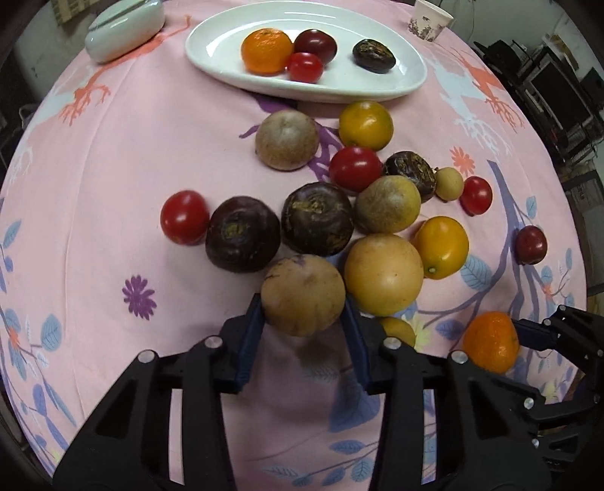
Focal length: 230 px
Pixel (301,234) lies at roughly 0.121 m from the camera.
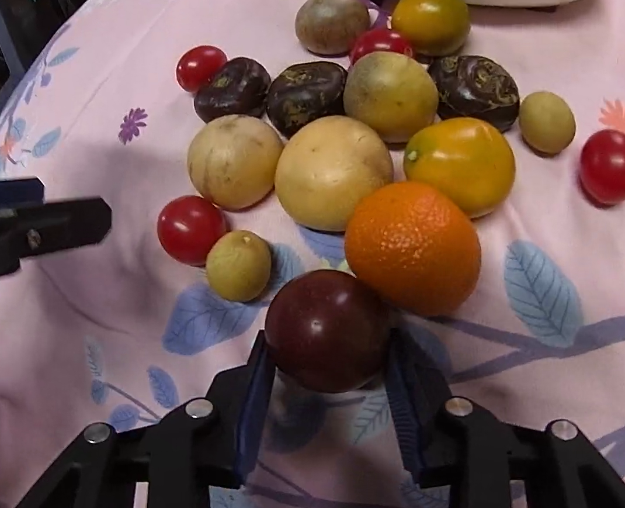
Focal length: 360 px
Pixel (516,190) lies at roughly 0.129 m from the camera.
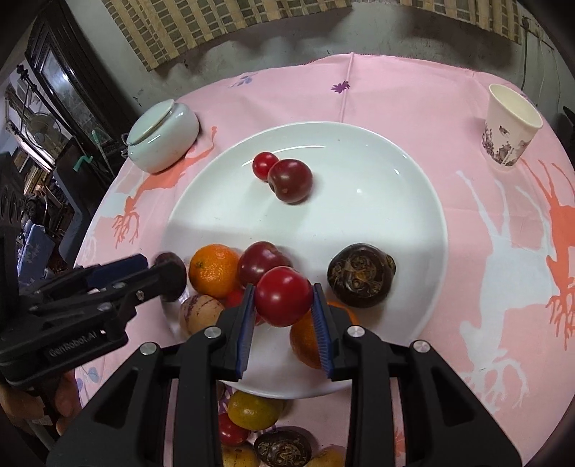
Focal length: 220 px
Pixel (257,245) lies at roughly 0.159 m from the camera.
